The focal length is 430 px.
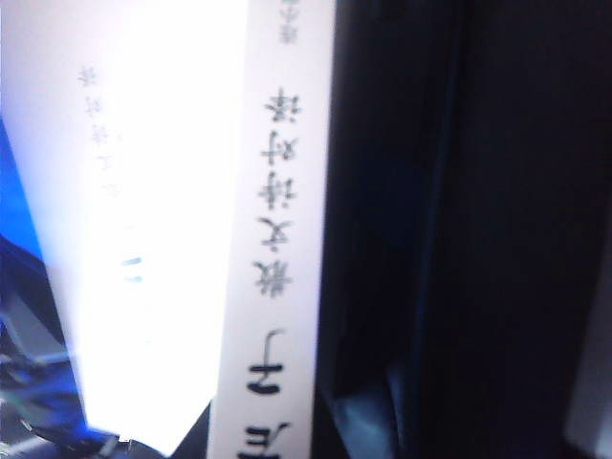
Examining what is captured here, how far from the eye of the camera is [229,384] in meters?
0.075

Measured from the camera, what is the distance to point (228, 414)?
7.5cm
